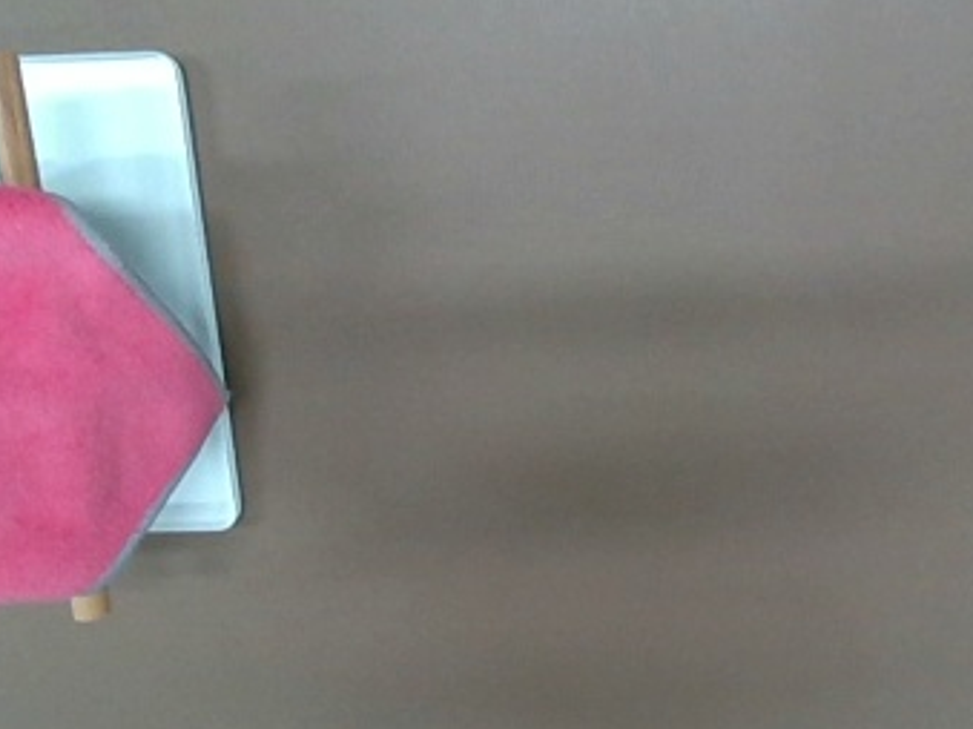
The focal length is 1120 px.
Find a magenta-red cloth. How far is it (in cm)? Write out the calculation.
Position in the image: (41, 403)
Opposite edges: (1, 188), (84, 593)
Size in pixels = √((84 - 1)² + (593 - 188)²) = 413 px
Actual size ≈ 17.2 cm
Distance from the camera = focal length · actual size / size in pixels = 1120 · 17.2 / 413 = 46.6 cm
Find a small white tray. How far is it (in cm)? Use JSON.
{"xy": [113, 121], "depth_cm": 52.0}
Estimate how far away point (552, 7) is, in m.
0.507
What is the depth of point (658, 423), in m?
0.559
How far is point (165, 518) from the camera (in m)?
0.572
